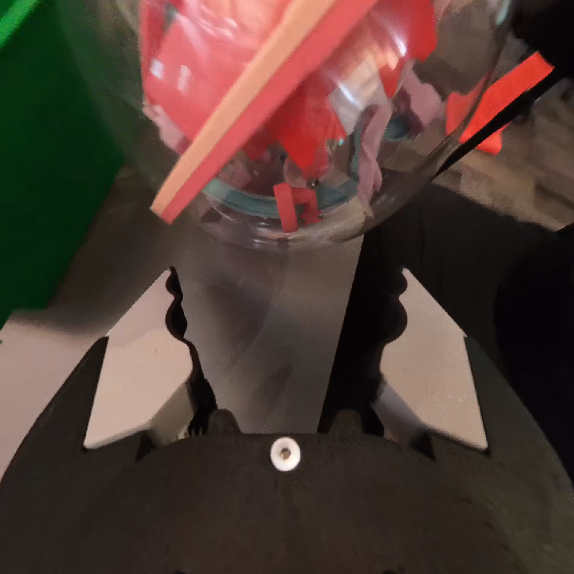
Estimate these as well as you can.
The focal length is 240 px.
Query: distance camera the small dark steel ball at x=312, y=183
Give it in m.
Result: 0.075m.
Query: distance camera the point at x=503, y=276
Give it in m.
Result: 0.277m.
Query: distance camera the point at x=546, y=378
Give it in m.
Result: 0.200m.
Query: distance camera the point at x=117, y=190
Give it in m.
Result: 0.178m.
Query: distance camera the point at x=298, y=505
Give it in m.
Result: 0.042m.
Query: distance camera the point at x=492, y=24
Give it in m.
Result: 0.061m.
